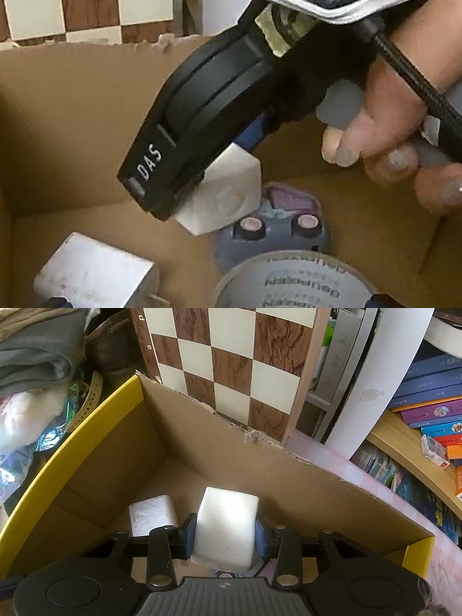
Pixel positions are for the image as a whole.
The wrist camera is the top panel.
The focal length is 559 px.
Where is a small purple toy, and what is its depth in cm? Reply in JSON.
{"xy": [281, 226], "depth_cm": 27.8}
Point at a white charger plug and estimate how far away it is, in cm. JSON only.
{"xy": [98, 279], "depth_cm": 26.5}
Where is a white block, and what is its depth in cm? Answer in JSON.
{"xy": [225, 192], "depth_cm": 24.2}
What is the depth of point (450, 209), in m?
0.162
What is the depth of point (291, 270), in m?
0.266
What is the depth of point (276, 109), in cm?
18.1
